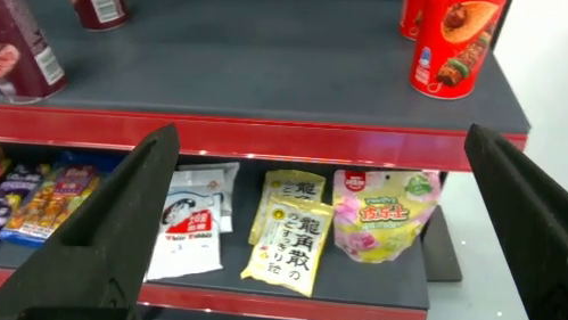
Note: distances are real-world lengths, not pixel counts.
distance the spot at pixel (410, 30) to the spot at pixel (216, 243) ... 520 millimeters.
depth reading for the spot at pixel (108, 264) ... 81 millimeters.
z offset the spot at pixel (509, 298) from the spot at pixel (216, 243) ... 500 millimeters.
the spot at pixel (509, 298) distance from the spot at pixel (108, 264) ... 1473 millimeters.
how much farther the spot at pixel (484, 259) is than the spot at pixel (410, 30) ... 876 millimeters.
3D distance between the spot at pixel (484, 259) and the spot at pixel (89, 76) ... 1386 millimeters.
